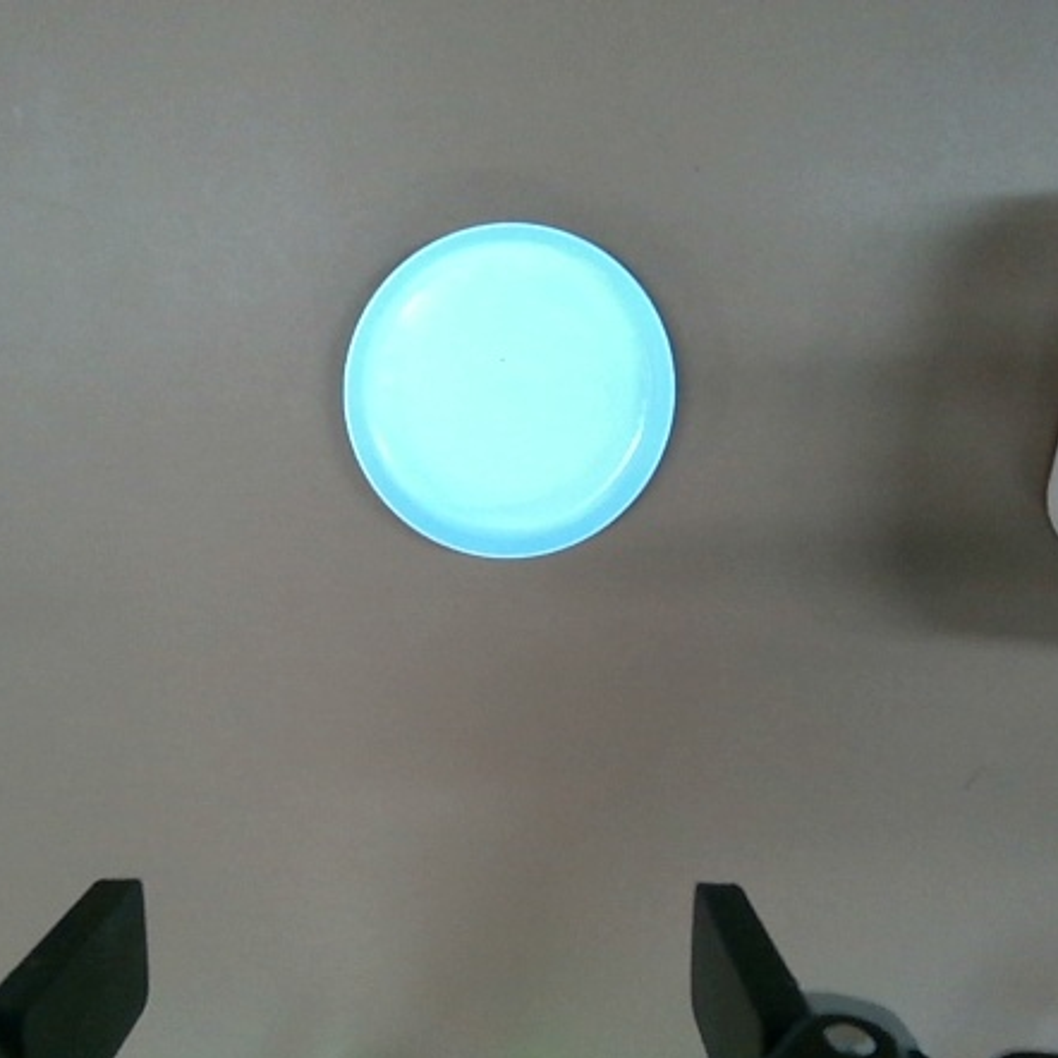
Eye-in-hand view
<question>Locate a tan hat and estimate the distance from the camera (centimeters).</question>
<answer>The camera can't see the tan hat from here.</answer>
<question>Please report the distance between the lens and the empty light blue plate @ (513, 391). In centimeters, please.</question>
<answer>53.4 centimetres</answer>
